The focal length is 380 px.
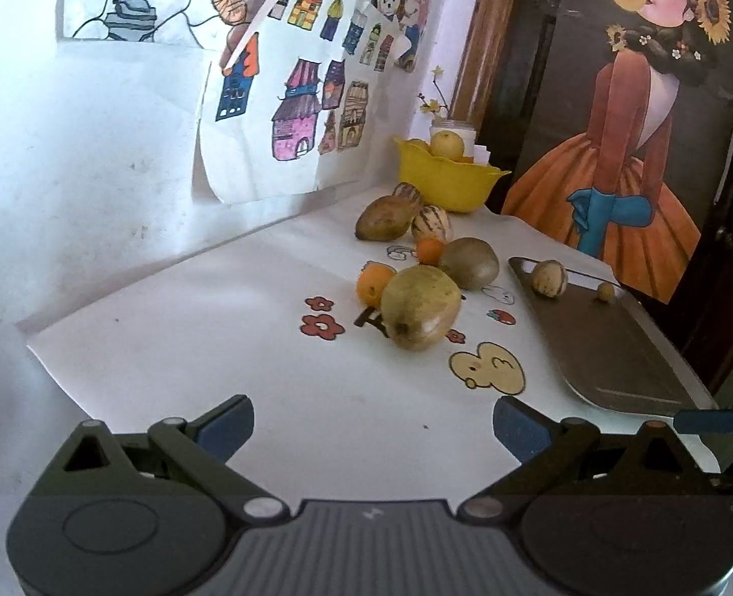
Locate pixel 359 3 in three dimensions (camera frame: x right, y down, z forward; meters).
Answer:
(-0.010, -0.355, 0.349)

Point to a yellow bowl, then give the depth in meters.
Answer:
(447, 179), 0.584 meters

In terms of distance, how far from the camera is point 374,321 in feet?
0.931

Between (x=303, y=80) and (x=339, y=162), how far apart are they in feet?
0.520

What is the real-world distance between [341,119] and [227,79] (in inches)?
8.45

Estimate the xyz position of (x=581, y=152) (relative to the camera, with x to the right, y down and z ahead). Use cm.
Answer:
(55.6, -38.2, 80.7)

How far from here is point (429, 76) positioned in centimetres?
65.8

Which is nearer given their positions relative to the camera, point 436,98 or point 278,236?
point 278,236

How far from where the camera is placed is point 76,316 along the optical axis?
188 mm

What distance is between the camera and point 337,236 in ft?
1.384

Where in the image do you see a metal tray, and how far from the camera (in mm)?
(618, 351), 333 mm

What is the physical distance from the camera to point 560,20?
0.675 metres

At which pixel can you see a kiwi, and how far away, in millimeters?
[469, 262], 356 millimeters

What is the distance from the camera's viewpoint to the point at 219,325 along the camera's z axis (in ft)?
0.761

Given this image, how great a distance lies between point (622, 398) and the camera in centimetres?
25.6

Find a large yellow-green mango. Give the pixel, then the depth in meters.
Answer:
[420,307], 0.234 meters

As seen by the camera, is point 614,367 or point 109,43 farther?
point 614,367

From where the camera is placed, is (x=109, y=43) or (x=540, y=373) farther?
(x=540, y=373)

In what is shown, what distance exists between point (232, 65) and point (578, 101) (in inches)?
34.83

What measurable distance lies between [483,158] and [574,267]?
0.264m

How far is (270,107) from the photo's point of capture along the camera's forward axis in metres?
0.314
